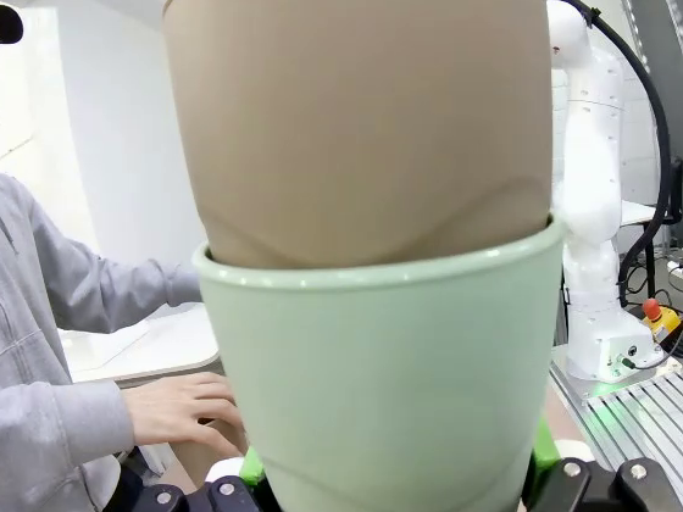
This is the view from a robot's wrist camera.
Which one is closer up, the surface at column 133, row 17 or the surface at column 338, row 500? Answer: the surface at column 338, row 500
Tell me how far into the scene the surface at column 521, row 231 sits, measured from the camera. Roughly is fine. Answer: 3 in
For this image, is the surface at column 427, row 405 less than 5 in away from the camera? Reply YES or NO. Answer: YES
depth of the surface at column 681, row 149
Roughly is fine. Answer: 107 in
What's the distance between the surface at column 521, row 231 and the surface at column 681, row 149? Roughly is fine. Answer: 152 in
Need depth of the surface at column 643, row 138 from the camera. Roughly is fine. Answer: 129 in
